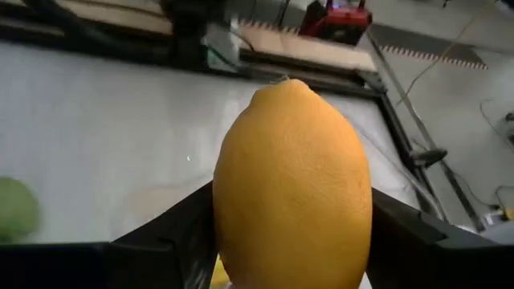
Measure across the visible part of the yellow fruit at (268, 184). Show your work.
Actual size ≈ 4.8 cm
Endpoints: (214, 184), (369, 184)
Size in pixels = 369 - 214 = 155 px
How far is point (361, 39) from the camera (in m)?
2.564
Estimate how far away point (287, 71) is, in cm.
48.6
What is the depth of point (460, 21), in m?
3.626
